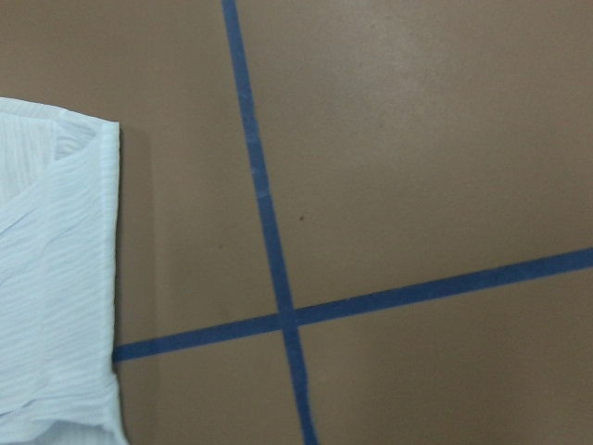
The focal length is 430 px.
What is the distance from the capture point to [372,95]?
0.871 ft

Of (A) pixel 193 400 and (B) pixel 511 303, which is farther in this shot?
(A) pixel 193 400

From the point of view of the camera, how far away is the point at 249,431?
0.25 meters

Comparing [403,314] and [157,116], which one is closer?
[403,314]

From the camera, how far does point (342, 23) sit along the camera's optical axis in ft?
0.91

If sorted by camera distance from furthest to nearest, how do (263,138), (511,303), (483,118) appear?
1. (263,138)
2. (483,118)
3. (511,303)

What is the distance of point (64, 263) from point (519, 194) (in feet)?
0.92

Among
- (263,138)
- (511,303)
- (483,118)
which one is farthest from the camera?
(263,138)

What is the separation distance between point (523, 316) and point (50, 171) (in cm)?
31.3

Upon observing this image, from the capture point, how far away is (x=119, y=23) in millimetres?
317

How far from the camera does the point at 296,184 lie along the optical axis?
26.6 cm

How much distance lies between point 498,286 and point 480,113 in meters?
0.10

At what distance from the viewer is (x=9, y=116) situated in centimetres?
32.2

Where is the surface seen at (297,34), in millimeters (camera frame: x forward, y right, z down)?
(284, 0, -123)

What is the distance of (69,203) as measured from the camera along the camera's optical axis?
0.29 metres

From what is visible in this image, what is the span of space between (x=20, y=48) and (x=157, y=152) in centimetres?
15.6

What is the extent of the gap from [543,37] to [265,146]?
17.7 centimetres

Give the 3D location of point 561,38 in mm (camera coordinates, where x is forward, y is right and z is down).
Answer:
(247, 152, -106)

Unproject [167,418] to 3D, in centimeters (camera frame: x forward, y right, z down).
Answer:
(25.7, -7.8, 11.9)

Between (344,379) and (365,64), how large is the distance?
19.1cm

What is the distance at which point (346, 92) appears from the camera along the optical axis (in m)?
0.27

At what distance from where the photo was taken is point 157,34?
0.31 m
